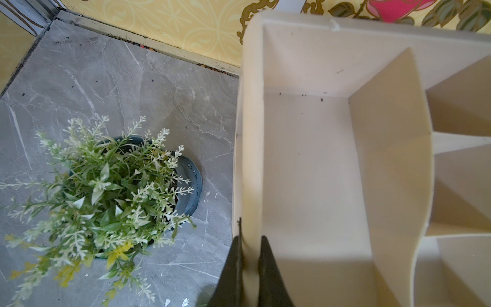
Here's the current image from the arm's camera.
Lining my fingers up with the potted plant takes a sideways move of 5.2 inches left.
The left/right gap between the gripper fingers and the beige organizer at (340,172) measures 3.4 inches right.
Counting only the direction the gripper points, the beige organizer is ahead of the jaw tips by 2.8 inches.
The forward distance from the fingertips along the tool axis to the potted plant is 2.7 inches.
